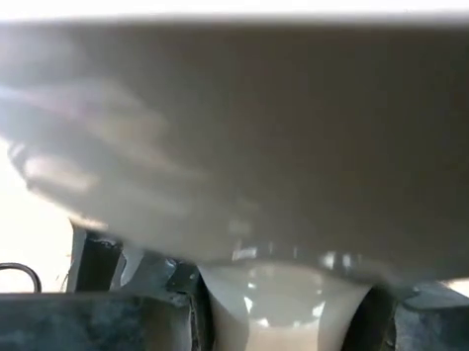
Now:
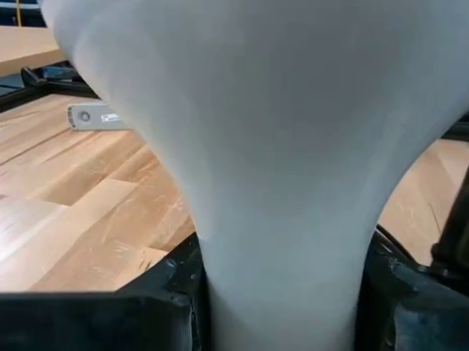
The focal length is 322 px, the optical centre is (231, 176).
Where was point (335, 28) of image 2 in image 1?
out of view
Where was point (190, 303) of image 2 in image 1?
on the gripper
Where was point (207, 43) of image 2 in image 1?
out of view
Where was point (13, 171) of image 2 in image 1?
out of view
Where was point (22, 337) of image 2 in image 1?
on the gripper
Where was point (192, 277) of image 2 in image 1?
on the gripper
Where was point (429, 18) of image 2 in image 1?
out of view
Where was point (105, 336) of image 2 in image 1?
on the gripper
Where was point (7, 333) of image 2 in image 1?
on the gripper
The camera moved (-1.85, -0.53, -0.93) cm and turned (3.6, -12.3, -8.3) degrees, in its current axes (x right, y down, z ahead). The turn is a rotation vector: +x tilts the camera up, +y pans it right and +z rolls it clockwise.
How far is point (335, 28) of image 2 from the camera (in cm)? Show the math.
Match in image 1: out of view, so can't triangulate
Depth by eye ≈ 4.2 cm
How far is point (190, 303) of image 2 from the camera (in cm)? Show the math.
Match in image 1: it moves with the camera, so can't triangulate
Depth by eye ≈ 6.2 cm
